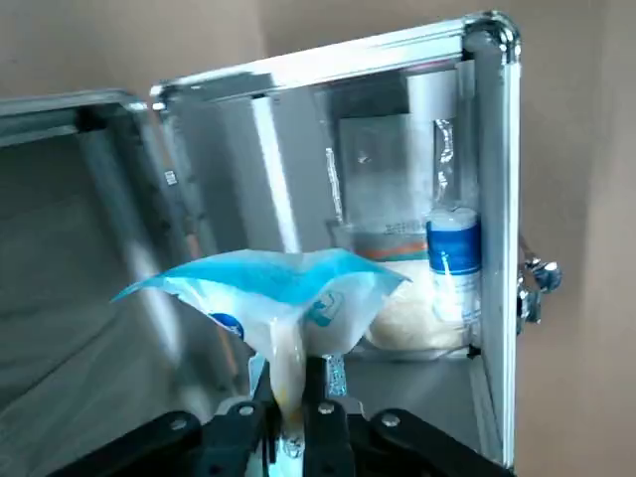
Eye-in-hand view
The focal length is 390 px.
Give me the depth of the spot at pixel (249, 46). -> The camera is 10.8 in from the spot at pixel (249, 46).
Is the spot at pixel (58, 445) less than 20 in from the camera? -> yes
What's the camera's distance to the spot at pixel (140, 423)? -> 8.5 in from the camera.
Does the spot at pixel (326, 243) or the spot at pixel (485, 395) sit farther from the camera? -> The spot at pixel (326, 243) is the farther one.
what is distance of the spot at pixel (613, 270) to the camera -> Somewhere near 11.0 in.
